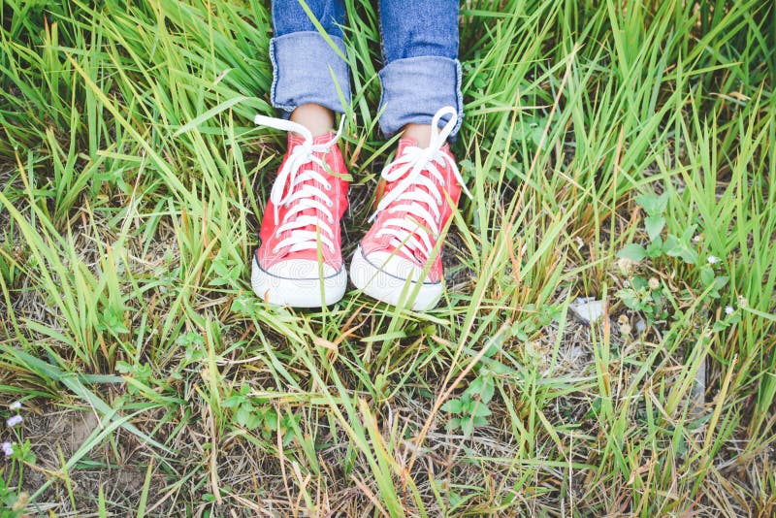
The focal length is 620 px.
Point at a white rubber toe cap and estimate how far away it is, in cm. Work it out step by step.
Position in the image: (394, 280)
Edges: (351, 262), (438, 300)
Span in the image = √((438 − 351)² + (300 − 262)²) = 95 px
True span ≈ 8.8 cm
Distance = focal length × true span ÷ span in the image = 620 × 8.8 ÷ 95 = 57.4 cm
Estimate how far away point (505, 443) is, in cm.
57.2
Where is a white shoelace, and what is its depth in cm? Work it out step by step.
Position in the image: (414, 197)
Edges: (401, 247), (443, 108)
Span in the image = √((443 − 401)² + (247 − 108)²) = 145 px
True span ≈ 14.5 cm
Distance = focal length × true span ÷ span in the image = 620 × 14.5 ÷ 145 = 62.0 cm
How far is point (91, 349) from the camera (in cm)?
55.8
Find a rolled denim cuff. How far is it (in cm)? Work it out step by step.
Position in the image: (419, 92)
Edges: (380, 108), (460, 75)
Span in the image = √((460 − 380)² + (108 − 75)²) = 87 px
True span ≈ 8.6 cm
Distance = focal length × true span ÷ span in the image = 620 × 8.6 ÷ 87 = 61.3 cm
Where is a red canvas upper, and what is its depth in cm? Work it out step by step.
Position in the image: (387, 213)
Edges: (378, 265), (445, 144)
Span in the image = √((445 − 378)² + (265 − 144)²) = 138 px
True span ≈ 13.6 cm
Distance = focal length × true span ÷ span in the image = 620 × 13.6 ÷ 138 = 61.1 cm
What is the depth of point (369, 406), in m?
0.57
